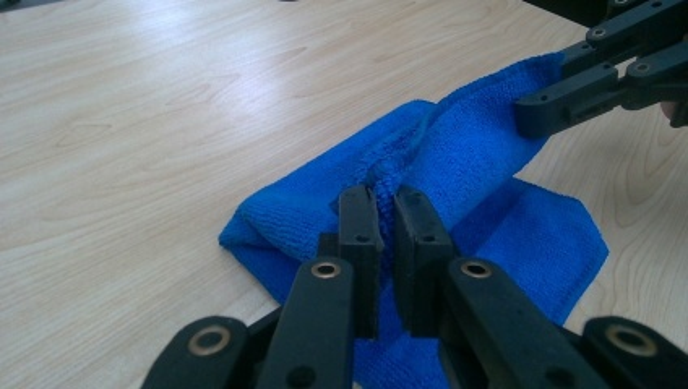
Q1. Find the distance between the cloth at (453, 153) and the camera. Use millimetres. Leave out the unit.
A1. 133

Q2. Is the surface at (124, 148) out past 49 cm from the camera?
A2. no

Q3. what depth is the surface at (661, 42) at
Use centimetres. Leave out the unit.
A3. 15.9

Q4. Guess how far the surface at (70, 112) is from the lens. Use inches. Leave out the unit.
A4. 9.1

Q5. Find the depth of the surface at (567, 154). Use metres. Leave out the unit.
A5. 0.263

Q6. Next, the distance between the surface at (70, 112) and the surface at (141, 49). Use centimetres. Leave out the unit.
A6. 8.6

